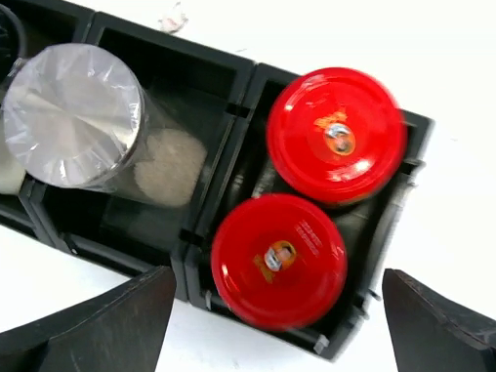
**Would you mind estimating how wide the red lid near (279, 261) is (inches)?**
2.7 inches

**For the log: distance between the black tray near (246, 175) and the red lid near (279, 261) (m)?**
0.087 metres

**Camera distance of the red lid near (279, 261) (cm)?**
19.6 centimetres

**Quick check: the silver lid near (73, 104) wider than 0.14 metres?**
no

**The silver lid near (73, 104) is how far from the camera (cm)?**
17.3 centimetres

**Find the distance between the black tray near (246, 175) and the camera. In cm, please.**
26.1 centimetres

